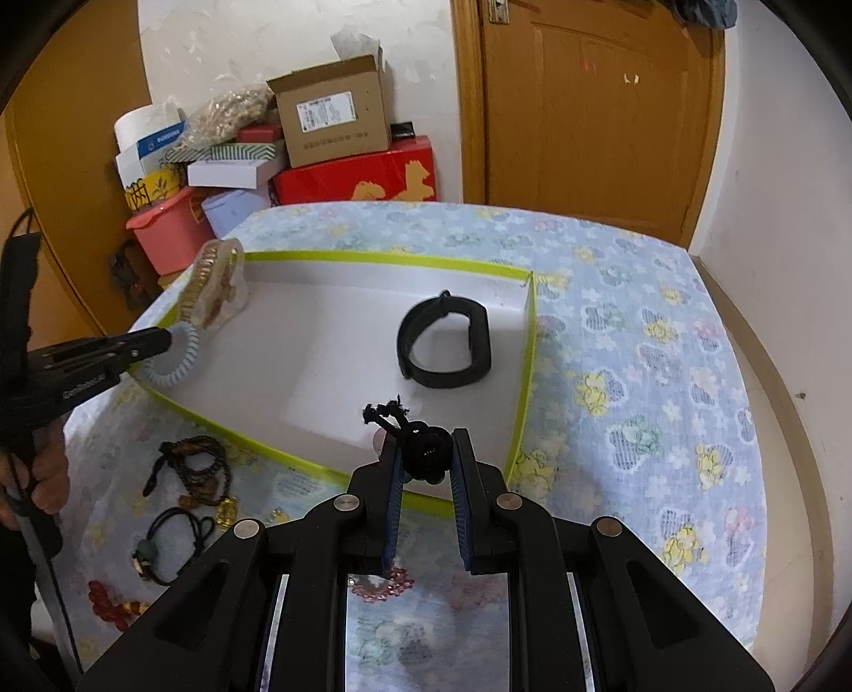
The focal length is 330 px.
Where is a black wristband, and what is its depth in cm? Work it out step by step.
Pixel: (430, 311)
Edge pixels: (396, 343), (489, 336)
Size in pixels = sqrt((489 - 396)^2 + (343 - 336)^2) = 93 px
True size ≈ 5.3 cm
Depth = focal length * true size / size in pixels = 330 * 5.3 / 93 = 18.8 cm
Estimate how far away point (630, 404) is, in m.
0.16
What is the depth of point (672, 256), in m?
0.26
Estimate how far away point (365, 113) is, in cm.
58.0
